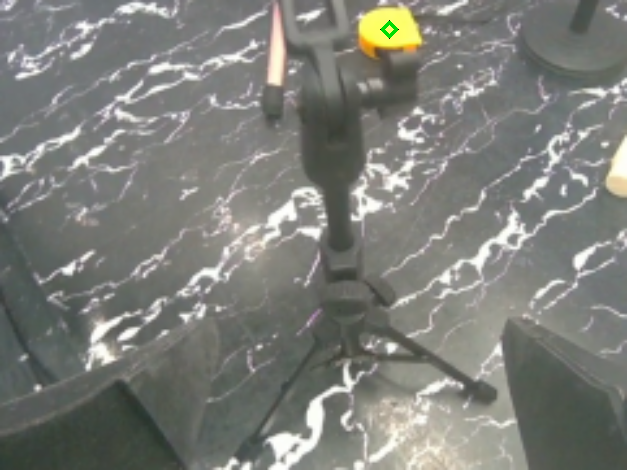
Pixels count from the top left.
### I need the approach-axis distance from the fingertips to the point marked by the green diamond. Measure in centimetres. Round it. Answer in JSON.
{"answer_cm": 41}

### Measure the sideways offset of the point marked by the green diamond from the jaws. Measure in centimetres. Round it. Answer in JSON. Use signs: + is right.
{"right_cm": 3}

